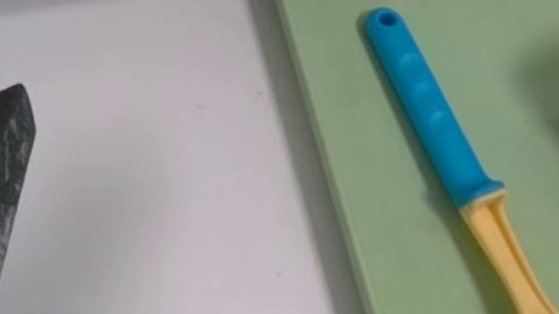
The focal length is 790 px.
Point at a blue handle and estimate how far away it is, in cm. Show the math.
Position in the image: (403, 63)
Edges: (369, 12), (479, 196)
Apparent size = √((479 − 369)² + (196 − 12)²) = 214 px
Real size ≈ 7.5 cm
Depth = focal length × real size / apparent size = 790 × 7.5 / 214 = 27.7 cm
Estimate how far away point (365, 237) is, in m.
0.257
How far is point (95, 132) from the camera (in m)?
0.257
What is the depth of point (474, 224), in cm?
25.5
